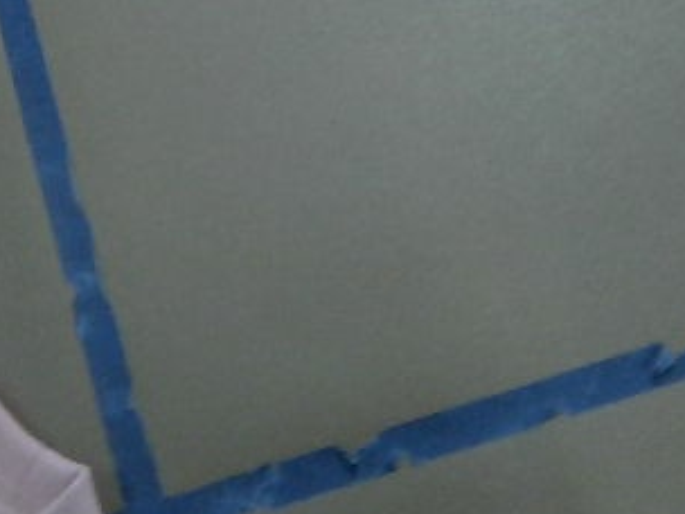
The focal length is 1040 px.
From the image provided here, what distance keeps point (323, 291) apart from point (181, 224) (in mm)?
37

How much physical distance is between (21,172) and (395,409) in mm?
105

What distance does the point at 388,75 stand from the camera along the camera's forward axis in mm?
249

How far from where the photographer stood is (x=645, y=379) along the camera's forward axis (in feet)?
0.763

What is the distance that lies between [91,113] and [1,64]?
2.7 cm

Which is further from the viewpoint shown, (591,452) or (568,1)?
(568,1)

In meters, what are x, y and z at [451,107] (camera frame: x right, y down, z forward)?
(0.026, -0.036, 0.247)

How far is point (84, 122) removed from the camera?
25.0cm

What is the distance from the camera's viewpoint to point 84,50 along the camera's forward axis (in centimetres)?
25.3

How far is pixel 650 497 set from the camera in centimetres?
22.7

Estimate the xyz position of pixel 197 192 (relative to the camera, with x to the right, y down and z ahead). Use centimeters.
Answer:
(-3.4, -1.5, 24.5)

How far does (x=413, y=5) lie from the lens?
9.94 inches

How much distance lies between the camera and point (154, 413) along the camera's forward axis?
0.771 feet

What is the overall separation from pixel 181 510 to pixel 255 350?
38mm

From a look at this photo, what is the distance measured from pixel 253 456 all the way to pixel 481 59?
0.349 ft

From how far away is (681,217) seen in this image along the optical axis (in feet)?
0.786

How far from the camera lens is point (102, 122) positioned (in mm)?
250

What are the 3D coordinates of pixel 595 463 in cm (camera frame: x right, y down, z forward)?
(5.3, 4.3, 22.9)
